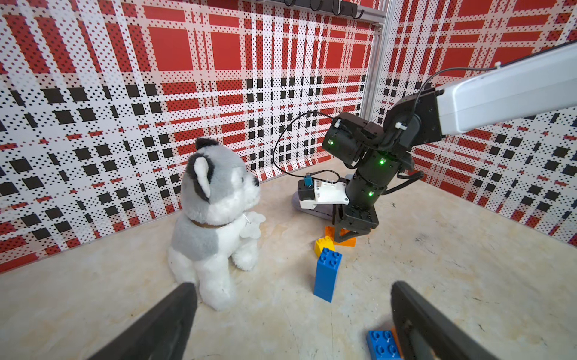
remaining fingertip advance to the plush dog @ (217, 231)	7 inches
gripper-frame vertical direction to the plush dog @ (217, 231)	down
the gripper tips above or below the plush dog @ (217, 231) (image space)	below
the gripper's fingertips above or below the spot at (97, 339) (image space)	above
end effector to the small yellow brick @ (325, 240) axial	10 inches
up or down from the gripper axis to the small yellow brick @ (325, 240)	down
